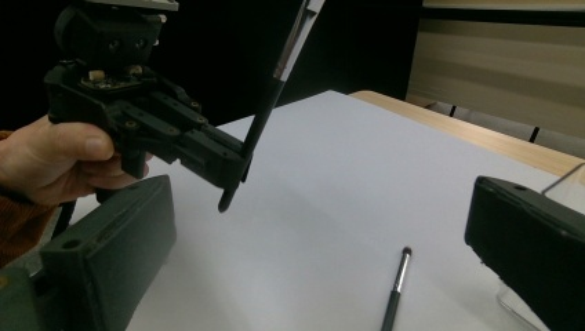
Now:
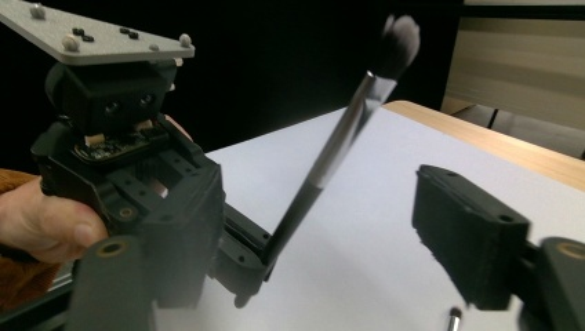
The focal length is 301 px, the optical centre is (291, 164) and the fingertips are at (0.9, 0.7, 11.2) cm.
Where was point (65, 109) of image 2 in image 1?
[72, 49]
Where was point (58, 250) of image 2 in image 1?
[55, 187]
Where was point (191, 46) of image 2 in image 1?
[175, 2]
